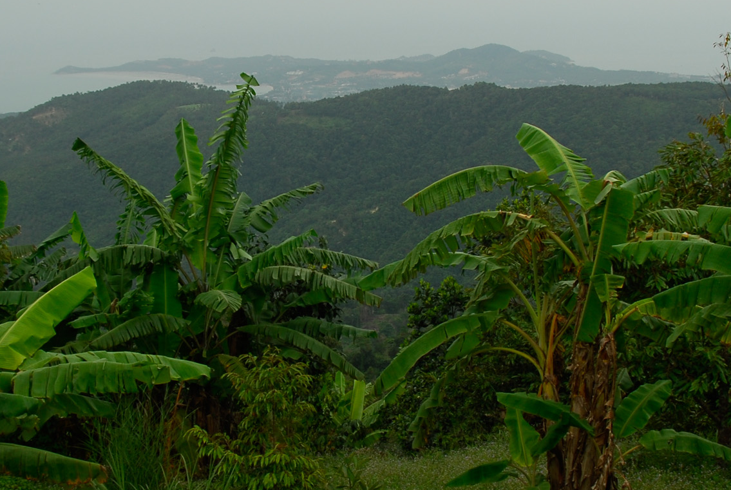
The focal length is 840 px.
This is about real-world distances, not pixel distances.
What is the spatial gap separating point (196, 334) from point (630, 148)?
38259 mm

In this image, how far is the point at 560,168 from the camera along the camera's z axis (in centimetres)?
792

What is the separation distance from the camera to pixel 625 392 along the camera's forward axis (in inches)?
421

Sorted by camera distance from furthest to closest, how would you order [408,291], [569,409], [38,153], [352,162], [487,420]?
[38,153] > [352,162] > [408,291] > [487,420] > [569,409]

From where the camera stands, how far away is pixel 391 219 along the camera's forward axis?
43.2m

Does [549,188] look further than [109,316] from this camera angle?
No

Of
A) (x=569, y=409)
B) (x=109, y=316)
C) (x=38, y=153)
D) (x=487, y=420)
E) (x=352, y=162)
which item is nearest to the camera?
(x=569, y=409)

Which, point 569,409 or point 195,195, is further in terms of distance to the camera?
point 195,195

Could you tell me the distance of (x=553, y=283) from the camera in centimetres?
790

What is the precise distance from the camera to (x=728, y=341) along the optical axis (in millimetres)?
7952

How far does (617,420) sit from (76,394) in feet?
15.6

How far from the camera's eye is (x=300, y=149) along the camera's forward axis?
5773 cm

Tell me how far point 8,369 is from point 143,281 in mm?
5855

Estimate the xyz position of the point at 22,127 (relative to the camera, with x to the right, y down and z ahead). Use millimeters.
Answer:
(-31043, -10634, 73782)

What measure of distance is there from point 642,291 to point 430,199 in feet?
15.4

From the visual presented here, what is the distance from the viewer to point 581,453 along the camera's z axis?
756cm

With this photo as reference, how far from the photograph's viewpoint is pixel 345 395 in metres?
13.8

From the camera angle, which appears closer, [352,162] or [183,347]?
[183,347]

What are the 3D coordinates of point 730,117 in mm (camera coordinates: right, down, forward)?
(2526, -898, 6091)

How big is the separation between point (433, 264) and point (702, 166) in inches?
246

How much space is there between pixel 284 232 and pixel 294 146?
19.8 ft

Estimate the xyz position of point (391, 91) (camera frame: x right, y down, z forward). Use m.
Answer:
(1.91, -12.18, 66.81)

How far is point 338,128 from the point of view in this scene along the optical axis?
60245 millimetres
